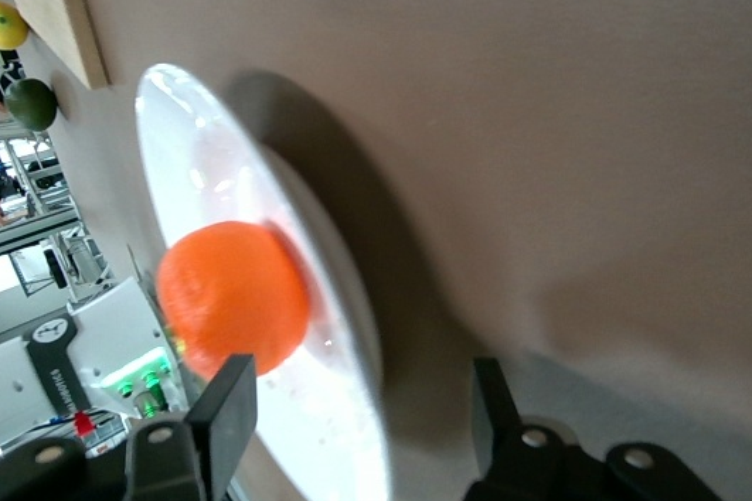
Prompt: Tell me the sideways distance I'd have to cover to line up with the plate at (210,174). Report lengths in cm. No need to be exact.
Response: Left 8 cm

Prompt: Tell me the sideways distance I'd have to cover to line up with the orange at (230,283). Report lengths in cm. No need to be exact.
Response: Left 6 cm

Prompt: Compute the distance along the gripper's forward axis from the finger tips to the orange at (230,283). Report lengths in cm. No need to be exact.
Response: 6 cm

Prompt: How deep is the plate relative to the fingertips, in the gripper's pointing direction? Report lengths in cm. No need to be exact.
Response: 11 cm

